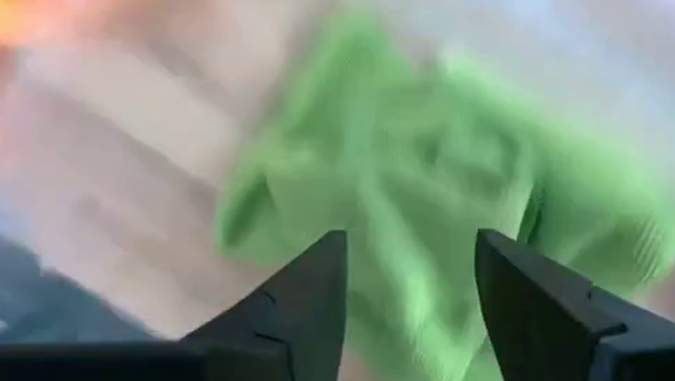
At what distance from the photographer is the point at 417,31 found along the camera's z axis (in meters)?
0.23

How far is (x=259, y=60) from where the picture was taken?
0.807 ft

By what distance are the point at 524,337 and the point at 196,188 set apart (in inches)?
8.56

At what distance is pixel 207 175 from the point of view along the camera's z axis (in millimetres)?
260

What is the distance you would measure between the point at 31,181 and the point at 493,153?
0.856ft

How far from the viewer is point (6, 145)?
26.9cm

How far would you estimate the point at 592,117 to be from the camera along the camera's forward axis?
233 millimetres

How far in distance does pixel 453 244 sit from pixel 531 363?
0.503 ft

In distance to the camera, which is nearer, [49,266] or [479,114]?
[479,114]

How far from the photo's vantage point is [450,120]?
9.19 inches

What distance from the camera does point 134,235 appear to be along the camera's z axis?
0.889 ft

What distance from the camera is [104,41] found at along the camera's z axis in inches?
9.95

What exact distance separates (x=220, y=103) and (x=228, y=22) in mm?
43

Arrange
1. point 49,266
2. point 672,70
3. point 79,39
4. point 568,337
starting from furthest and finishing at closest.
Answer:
point 49,266 → point 79,39 → point 672,70 → point 568,337

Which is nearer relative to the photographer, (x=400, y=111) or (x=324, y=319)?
(x=324, y=319)

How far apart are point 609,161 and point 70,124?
0.30m

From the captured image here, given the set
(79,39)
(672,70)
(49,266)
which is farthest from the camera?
(49,266)

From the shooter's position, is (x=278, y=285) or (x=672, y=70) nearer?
(x=278, y=285)

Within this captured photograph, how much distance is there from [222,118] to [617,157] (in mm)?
219

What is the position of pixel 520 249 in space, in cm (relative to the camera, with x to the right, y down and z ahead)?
(3.8, 1.2, 9.1)

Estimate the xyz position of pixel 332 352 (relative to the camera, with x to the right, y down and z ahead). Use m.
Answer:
(-0.001, 0.032, 0.090)

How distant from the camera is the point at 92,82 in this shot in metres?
0.26

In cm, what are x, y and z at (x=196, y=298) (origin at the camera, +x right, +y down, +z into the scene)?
(-8.2, 6.3, 27.4)
